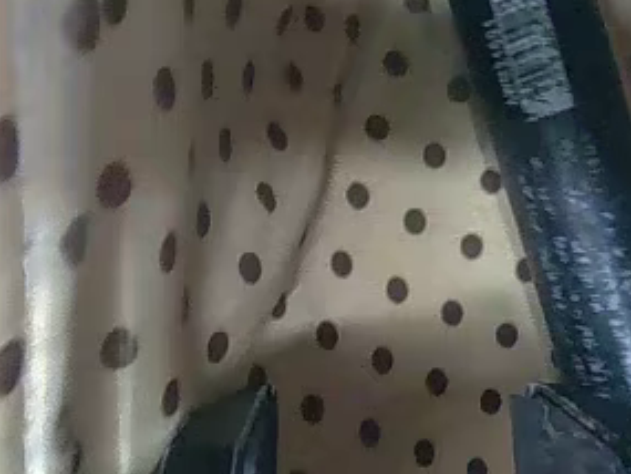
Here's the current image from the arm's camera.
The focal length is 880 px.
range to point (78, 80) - 7 centimetres
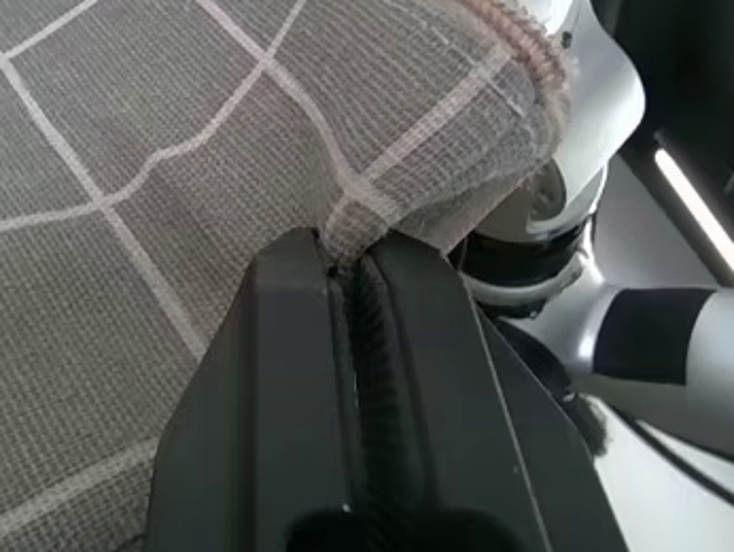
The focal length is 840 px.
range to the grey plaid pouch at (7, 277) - 11 centimetres
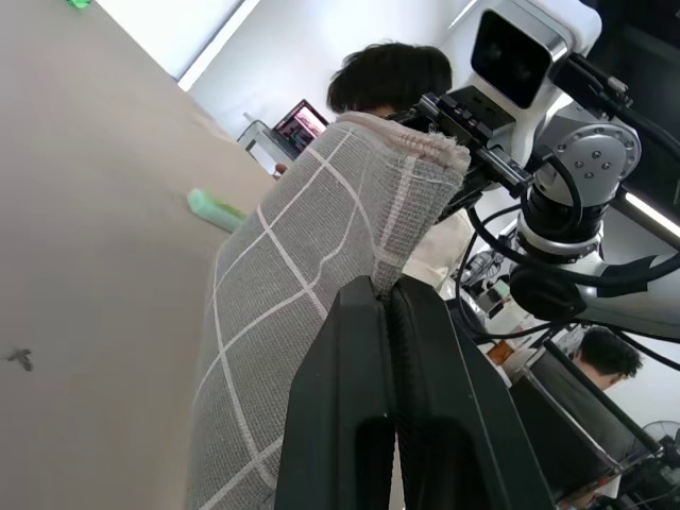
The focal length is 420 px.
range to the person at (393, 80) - 82 centimetres
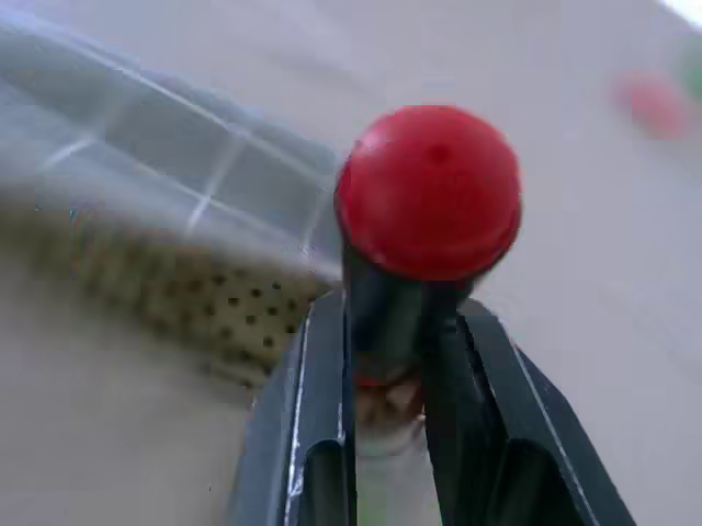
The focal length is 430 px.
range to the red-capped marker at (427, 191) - 6 centimetres
